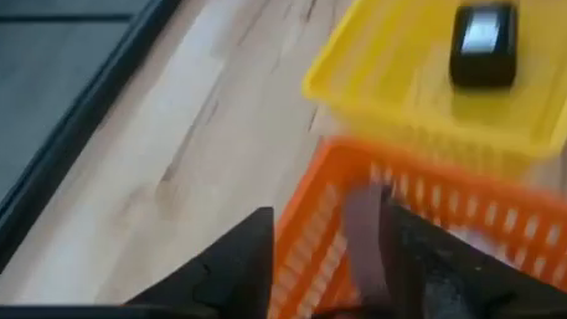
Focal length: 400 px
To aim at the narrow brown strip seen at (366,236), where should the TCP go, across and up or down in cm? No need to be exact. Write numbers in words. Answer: Two centimetres right and three centimetres down
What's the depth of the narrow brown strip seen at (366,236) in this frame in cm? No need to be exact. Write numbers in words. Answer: Sixteen centimetres
